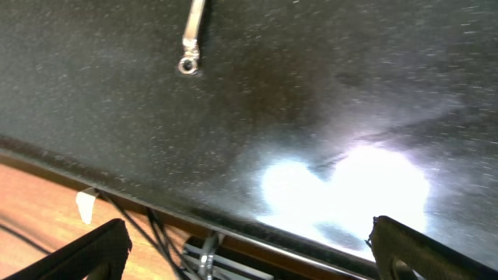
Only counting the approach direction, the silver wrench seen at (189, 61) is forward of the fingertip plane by 19 centimetres.
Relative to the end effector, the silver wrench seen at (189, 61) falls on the left.
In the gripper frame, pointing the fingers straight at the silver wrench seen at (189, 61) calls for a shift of 7 centimetres left and 3 centimetres up.
